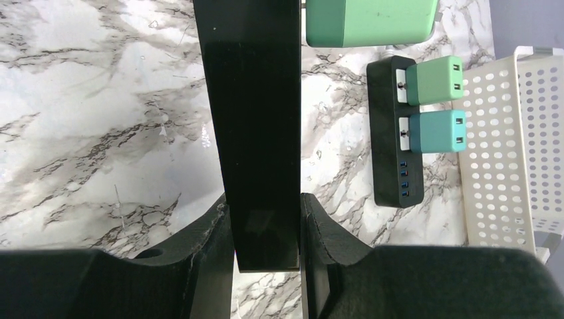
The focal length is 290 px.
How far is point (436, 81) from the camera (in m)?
0.274
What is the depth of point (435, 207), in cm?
39.5
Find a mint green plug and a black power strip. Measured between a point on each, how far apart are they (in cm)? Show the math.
Mint green plug: at (433, 76), depth: about 27.5 cm
Black power strip: at (396, 163), depth: about 29.3 cm
Difference across the image: about 8.8 cm
Depth difference = 29.3 - 27.5 = 1.8 cm
Total distance = sqrt(difference across the image^2 + depth difference^2) = sqrt(8.8^2 + 1.8^2) = 9.0 cm
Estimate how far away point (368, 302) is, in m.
0.047
